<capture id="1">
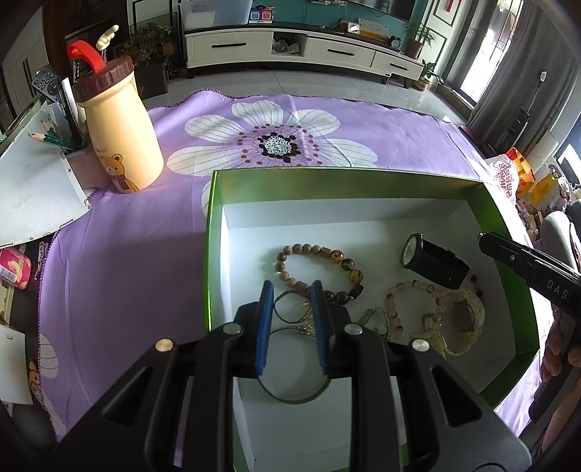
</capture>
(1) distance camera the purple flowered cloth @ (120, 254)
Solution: Around 163 mm
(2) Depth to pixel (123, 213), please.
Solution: Around 185 mm
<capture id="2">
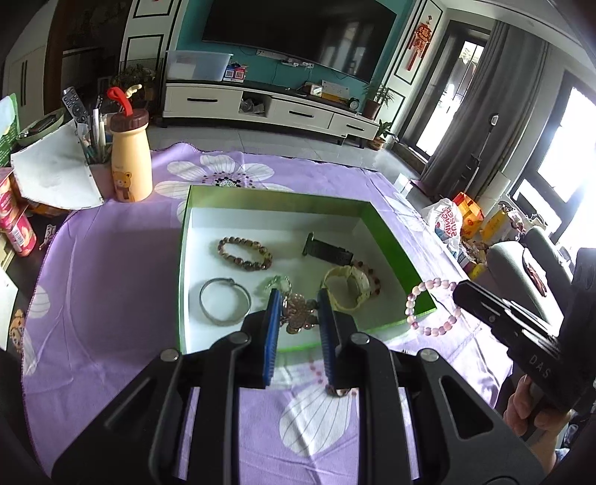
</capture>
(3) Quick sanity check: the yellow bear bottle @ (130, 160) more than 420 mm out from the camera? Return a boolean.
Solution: False
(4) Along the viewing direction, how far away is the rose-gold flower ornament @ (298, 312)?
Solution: Around 121 mm
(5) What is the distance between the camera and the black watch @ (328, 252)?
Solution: Around 296 mm
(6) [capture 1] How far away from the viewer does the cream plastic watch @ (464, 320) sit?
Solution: Around 148 mm
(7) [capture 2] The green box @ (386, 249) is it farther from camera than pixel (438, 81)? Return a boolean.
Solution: False
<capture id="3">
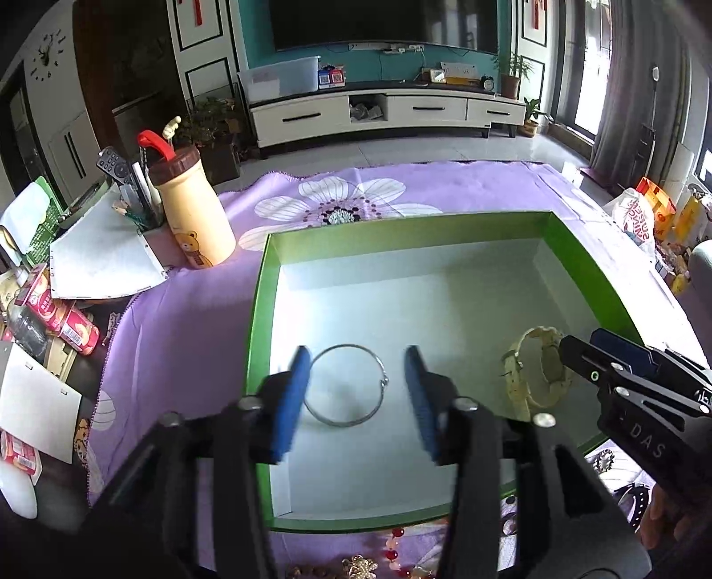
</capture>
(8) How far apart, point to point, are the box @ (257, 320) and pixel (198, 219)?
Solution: Around 174 mm
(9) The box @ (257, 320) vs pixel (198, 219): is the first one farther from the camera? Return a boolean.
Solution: False
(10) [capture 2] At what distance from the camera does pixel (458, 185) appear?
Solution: Around 1731 mm
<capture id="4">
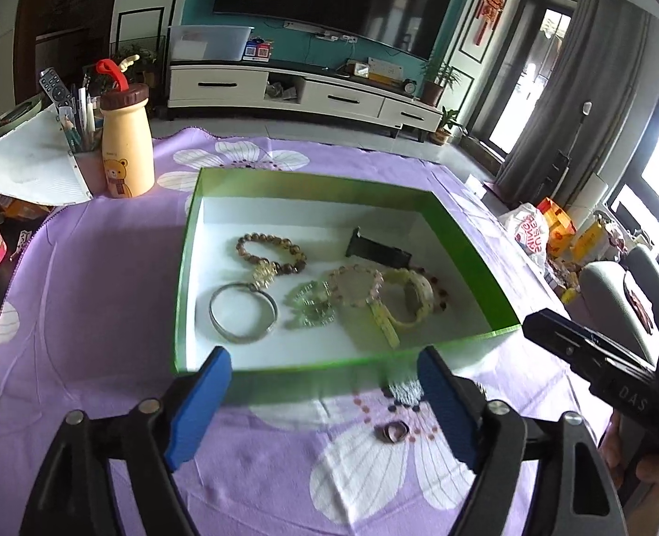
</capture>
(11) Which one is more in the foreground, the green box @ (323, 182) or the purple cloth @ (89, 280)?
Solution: The purple cloth
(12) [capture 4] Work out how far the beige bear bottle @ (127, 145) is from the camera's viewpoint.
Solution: Around 250 mm
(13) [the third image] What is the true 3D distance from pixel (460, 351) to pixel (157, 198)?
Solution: Around 397 mm
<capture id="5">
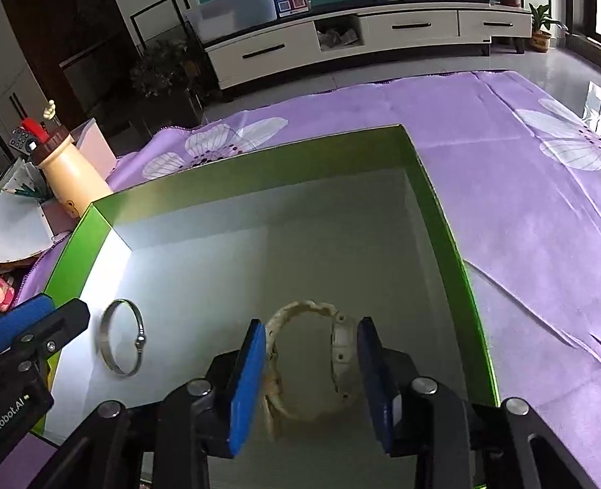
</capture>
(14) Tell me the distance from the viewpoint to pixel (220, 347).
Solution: Around 201 mm
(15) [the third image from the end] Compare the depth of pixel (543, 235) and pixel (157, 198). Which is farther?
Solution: Pixel (157, 198)
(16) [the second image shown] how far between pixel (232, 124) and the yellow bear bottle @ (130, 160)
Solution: Around 1671 mm
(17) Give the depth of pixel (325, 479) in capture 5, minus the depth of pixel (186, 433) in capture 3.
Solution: 70 mm
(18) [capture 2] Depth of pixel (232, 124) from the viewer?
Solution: Around 1683 mm
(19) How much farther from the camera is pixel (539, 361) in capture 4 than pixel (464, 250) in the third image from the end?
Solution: 45 mm
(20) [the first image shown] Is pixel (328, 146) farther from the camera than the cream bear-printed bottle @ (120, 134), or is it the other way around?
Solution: Pixel (328, 146)
